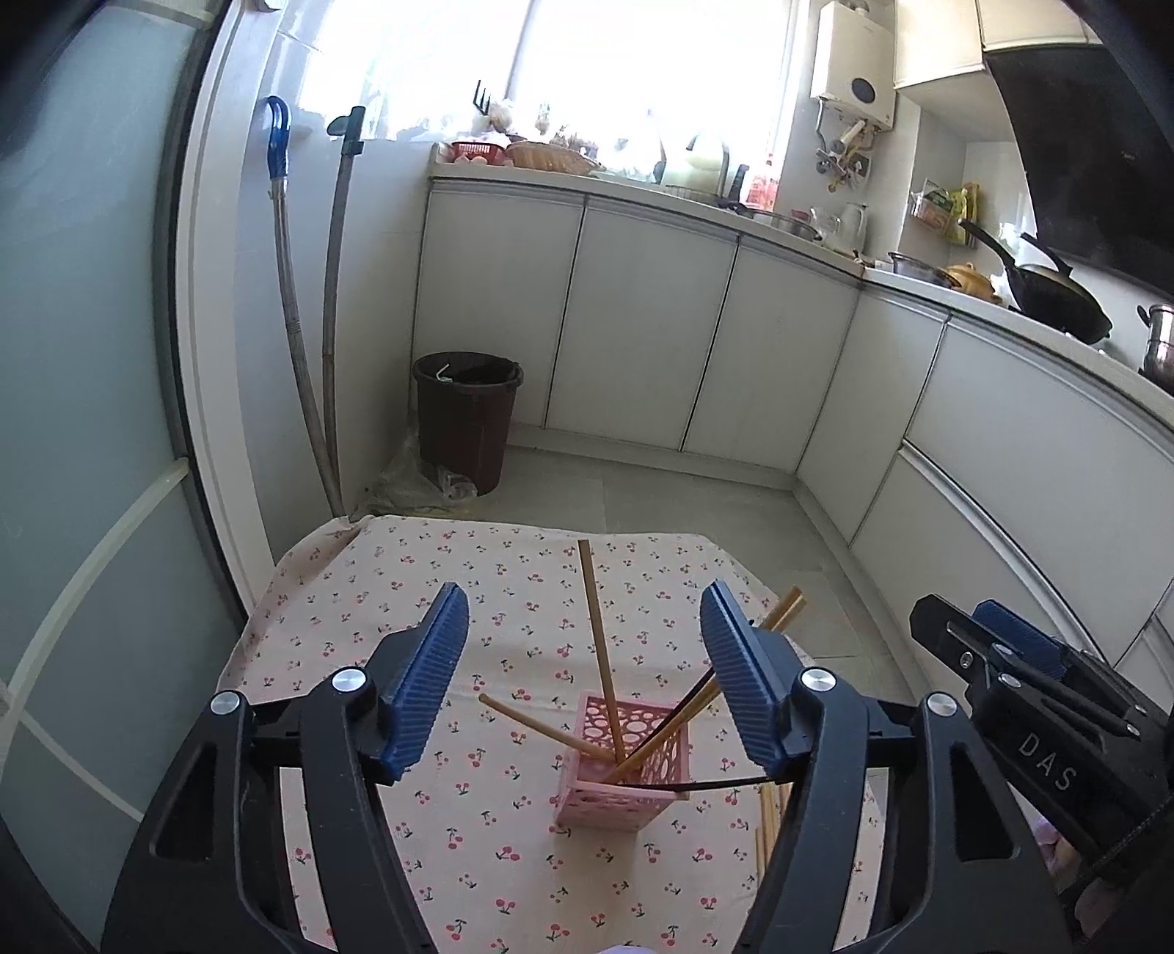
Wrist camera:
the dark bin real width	21.2cm
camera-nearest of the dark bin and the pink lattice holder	the pink lattice holder
